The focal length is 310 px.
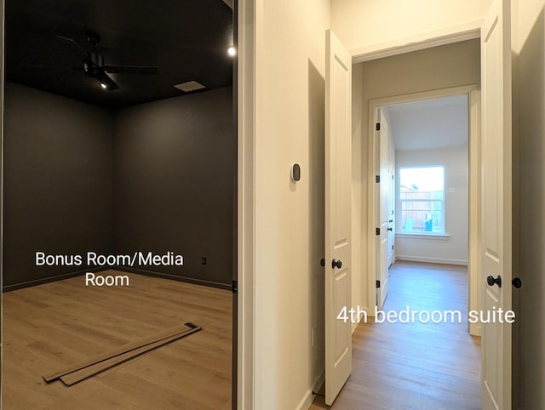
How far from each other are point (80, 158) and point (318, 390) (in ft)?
17.1

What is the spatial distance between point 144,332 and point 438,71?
4.06 metres

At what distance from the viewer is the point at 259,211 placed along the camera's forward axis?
1494 mm

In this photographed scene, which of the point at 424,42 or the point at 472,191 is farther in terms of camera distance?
the point at 472,191

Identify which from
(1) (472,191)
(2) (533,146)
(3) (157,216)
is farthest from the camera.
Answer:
(3) (157,216)

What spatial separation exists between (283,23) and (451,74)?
2.31 m

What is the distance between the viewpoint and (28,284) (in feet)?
15.2

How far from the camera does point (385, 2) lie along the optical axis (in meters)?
2.40

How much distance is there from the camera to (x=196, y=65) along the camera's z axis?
390 centimetres

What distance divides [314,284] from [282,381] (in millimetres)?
704

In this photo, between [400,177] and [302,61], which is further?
[400,177]

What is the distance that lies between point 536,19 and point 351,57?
1.16 meters

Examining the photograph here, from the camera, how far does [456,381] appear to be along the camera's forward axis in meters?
2.34

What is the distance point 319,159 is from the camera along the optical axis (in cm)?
235

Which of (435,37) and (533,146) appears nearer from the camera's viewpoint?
(533,146)

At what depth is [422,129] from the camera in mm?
6102

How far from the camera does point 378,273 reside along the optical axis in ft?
12.0

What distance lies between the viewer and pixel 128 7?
108 inches

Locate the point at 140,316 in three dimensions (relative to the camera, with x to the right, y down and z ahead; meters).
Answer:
(-1.52, 1.28, 3.61)

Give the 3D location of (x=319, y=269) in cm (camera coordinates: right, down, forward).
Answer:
(36, 48, 236)

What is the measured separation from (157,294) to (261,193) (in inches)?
142

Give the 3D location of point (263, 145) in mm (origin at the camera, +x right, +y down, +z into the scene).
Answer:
(-44, -289, 1529)

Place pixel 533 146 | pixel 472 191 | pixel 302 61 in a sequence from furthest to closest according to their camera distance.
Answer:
1. pixel 472 191
2. pixel 302 61
3. pixel 533 146
